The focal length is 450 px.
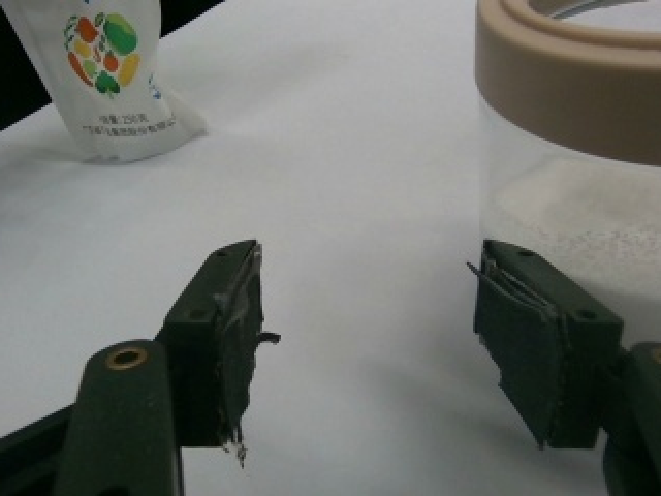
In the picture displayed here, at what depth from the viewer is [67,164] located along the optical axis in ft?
1.007

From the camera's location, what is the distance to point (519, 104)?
85 millimetres

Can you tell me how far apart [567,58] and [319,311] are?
11.9 centimetres

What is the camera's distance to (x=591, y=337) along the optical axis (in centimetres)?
6.6

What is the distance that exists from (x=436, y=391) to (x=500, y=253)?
66 mm

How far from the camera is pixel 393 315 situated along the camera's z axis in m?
0.161

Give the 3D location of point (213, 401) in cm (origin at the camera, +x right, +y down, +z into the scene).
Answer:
(-2.0, 2.6, 7.5)

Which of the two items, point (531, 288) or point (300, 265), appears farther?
point (300, 265)

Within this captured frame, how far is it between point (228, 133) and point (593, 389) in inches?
10.26

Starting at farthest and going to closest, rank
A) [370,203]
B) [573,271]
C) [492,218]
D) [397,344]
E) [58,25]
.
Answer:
[58,25] > [370,203] > [397,344] > [492,218] > [573,271]

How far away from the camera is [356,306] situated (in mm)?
168

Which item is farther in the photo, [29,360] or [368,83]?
[368,83]

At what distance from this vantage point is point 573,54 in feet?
0.237

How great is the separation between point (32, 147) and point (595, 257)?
38.5 cm

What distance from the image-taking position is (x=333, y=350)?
157 millimetres

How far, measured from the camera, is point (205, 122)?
0.973 feet

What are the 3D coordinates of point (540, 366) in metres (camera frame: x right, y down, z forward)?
(0.035, 0.020, 0.074)
